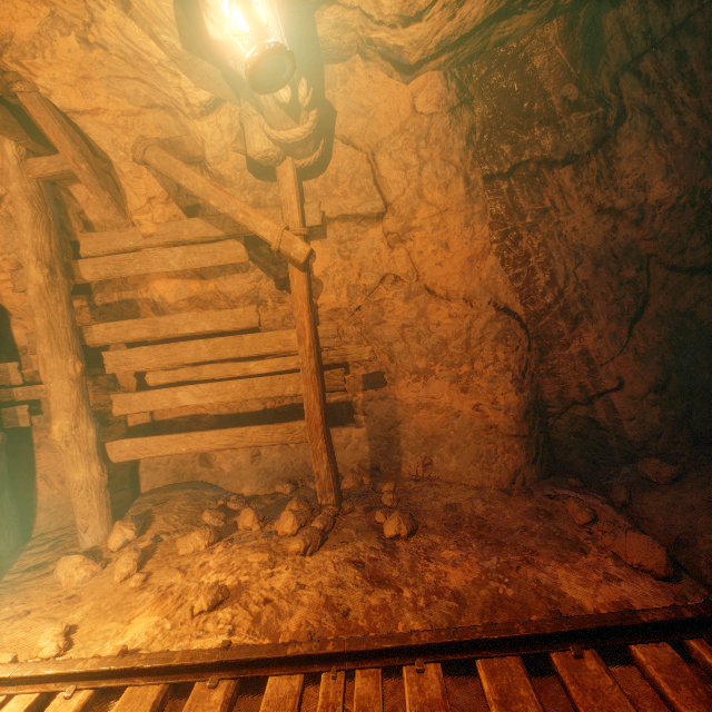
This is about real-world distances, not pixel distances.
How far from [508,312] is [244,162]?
322 centimetres

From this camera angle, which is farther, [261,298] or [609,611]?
[261,298]

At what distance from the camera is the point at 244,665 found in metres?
2.10

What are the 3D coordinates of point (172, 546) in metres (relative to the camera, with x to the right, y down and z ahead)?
(-1.91, 1.99, 3.72)

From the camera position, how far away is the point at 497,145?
3.77m

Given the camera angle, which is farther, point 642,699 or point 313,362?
point 313,362

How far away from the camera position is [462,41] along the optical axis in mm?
3084

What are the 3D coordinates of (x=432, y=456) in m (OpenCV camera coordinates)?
(0.89, 1.18, 4.17)

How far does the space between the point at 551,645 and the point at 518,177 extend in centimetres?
399

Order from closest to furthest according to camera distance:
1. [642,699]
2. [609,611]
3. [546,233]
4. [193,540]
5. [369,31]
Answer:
[642,699], [609,611], [369,31], [193,540], [546,233]

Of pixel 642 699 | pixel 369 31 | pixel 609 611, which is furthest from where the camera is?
pixel 369 31

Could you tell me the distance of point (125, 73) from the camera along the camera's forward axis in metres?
3.07

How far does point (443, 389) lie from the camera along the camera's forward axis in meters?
4.16

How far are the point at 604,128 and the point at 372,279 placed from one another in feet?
9.14

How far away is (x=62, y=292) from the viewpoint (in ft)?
12.2

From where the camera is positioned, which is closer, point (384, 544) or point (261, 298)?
point (384, 544)

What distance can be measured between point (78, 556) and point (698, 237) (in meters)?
7.14

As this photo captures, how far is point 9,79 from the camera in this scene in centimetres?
281

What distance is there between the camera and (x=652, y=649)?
1.91 meters

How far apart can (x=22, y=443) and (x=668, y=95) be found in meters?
8.21

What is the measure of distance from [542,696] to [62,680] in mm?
2765

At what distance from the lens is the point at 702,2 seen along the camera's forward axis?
11.2 ft

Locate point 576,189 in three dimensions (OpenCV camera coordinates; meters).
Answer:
(2.32, -1.74, 3.73)
